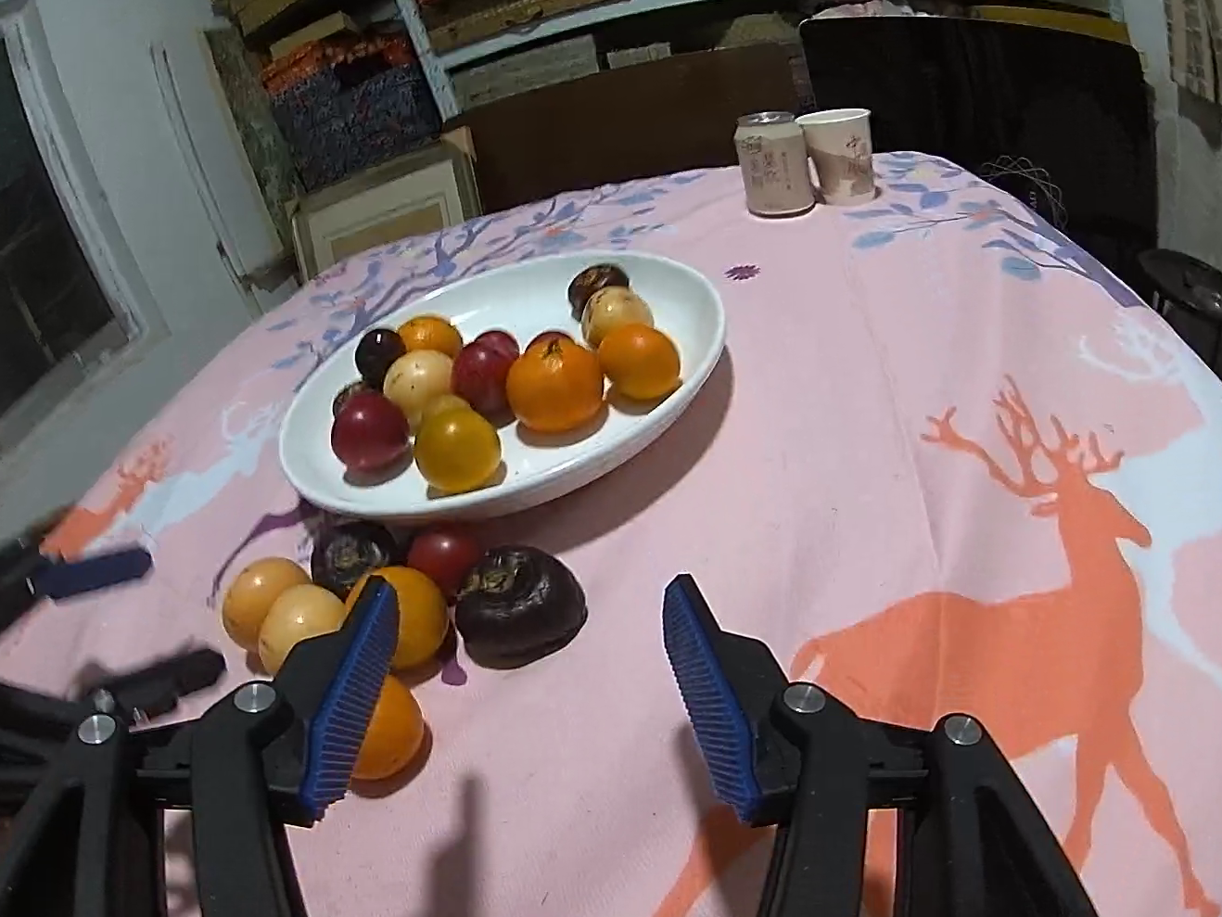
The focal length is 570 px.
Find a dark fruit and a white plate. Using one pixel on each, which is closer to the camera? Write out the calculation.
Dark fruit: pixel (521, 604), depth ≈ 18.3 cm
White plate: pixel (521, 298), depth ≈ 40.4 cm
Compare the depths: 18.3 < 40.4
Closer to the camera: dark fruit
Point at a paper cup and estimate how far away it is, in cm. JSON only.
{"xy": [841, 147], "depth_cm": 39.7}
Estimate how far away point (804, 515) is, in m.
0.194
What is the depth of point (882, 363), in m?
0.247
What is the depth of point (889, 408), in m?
0.219
